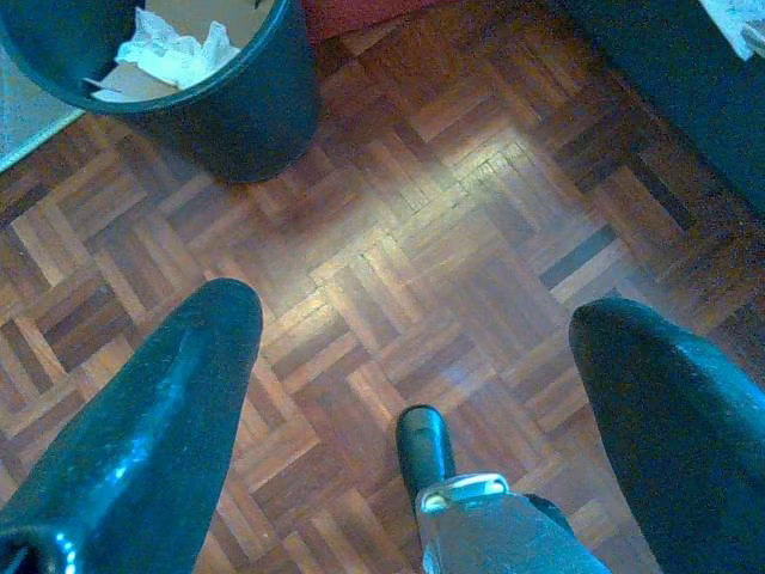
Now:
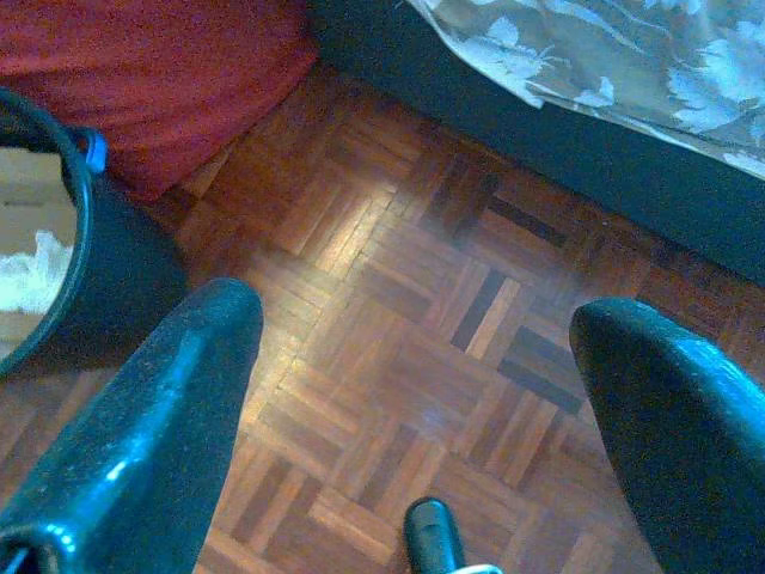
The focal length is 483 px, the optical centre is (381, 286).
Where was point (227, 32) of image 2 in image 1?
out of view
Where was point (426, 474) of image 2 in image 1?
[468, 386]
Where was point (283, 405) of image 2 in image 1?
[360, 274]
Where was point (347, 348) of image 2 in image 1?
[439, 244]
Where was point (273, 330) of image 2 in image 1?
[377, 203]
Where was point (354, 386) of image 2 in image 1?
[432, 281]
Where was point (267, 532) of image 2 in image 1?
[304, 378]
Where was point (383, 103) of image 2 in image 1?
[563, 26]
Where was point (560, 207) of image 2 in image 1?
[700, 190]
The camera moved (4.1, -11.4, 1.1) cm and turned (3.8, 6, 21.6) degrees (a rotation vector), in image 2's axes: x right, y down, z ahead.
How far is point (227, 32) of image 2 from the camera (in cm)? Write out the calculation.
In image 1: out of view, so can't triangulate
Depth ≈ 58.3 cm
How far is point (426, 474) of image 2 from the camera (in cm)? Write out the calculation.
In image 1: (468, 386)
Lens distortion: small
Corrected for the turn = (468, 386) rotated by (-3.8, -6, -21.6) degrees = (455, 387)
Parallax in y = 387 − 474 = -87 px
Pixels from centre = 387 − 286 = 101 px
Depth = (focal length × move down − pixels from centre × move ahead) / parallax = (483 × (-11.4) − 101 × 1.1) / (-87) = (-5506.2 − 111.1) / (-87) = -5617.3 / (-87) = 64.6 cm
